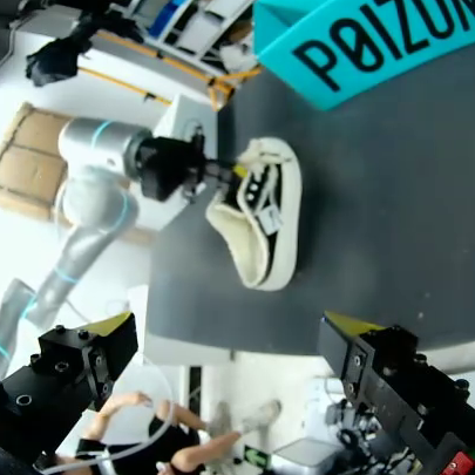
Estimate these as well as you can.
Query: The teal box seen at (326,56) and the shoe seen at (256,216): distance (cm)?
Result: 24.8 centimeters
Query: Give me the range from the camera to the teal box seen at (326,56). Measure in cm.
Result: 25.8 centimeters
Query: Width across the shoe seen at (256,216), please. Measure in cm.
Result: 13.8 centimeters
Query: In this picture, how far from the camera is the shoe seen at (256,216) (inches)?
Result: 13.1 inches
